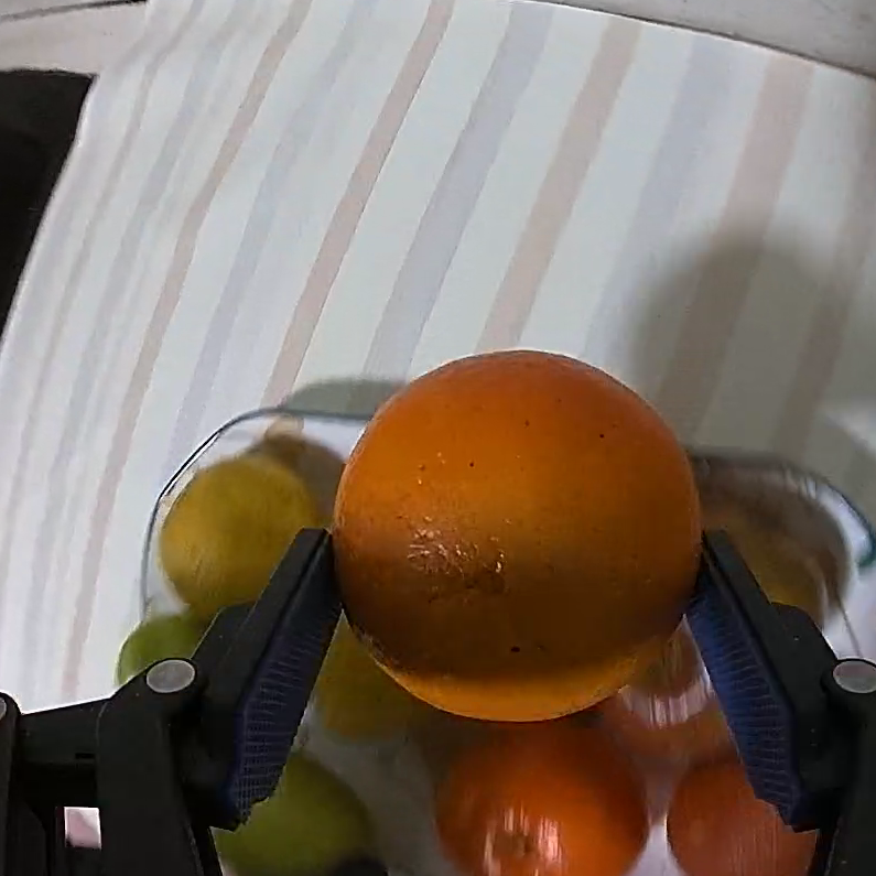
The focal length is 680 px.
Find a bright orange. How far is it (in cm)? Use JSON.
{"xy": [518, 505], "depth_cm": 9.0}
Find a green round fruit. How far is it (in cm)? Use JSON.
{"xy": [310, 823], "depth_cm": 15.8}
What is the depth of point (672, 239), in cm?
21.1
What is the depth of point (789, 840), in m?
0.12
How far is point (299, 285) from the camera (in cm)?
25.4
